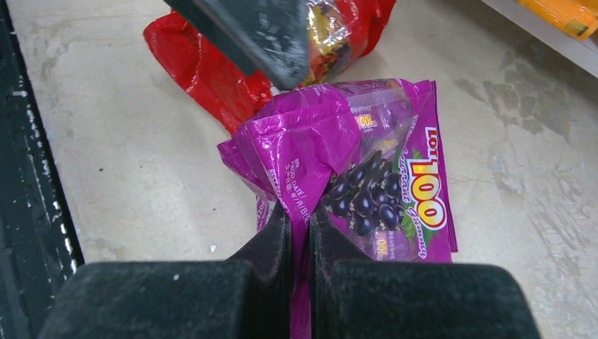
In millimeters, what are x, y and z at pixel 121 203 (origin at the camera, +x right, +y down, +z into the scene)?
(-153, 24, 254)

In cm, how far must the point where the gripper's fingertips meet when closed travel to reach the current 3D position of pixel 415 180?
7.5

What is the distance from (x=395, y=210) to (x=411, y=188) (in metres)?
0.02

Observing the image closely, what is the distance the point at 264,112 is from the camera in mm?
125

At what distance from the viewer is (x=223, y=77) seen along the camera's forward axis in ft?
0.79

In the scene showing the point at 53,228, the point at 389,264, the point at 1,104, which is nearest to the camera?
the point at 389,264

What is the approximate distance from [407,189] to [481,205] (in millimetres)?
132

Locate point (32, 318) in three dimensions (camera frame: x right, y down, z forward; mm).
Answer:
(-205, 108, 228)

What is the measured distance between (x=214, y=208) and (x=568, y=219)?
1.015 feet

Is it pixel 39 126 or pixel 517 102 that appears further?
pixel 517 102

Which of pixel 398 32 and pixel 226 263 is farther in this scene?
pixel 398 32

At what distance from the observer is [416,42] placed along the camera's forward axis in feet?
0.99

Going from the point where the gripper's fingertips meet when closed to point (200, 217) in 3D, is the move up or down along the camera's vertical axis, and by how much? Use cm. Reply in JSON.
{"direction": "down", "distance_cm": 2.1}

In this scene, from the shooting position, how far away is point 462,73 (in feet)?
0.97

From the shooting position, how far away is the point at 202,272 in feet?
0.11

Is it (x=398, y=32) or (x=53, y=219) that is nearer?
(x=53, y=219)

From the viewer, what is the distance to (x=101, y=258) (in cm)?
24.4

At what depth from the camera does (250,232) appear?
0.25 meters

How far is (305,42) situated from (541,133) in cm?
28.1

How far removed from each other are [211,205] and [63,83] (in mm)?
179

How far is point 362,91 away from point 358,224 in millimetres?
64

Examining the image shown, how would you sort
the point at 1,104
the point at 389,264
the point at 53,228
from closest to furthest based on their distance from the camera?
the point at 389,264, the point at 53,228, the point at 1,104

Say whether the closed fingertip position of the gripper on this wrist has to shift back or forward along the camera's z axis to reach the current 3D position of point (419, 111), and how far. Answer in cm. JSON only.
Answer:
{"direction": "forward", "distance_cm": 3.1}

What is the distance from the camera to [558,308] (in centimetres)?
25.0

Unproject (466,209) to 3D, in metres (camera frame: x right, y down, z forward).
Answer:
(0.141, 0.030, 0.265)

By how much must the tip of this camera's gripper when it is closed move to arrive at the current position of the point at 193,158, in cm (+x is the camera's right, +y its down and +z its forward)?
(-9.5, -2.9, 11.6)

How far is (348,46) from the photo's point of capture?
0.782 feet
